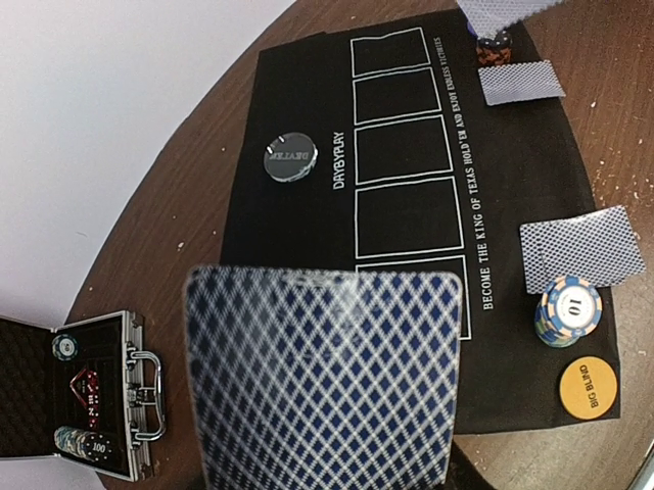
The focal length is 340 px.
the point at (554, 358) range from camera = 221 mm.
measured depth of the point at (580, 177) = 253 mm.
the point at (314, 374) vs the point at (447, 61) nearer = The point at (314, 374).
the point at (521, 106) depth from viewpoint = 295 mm.
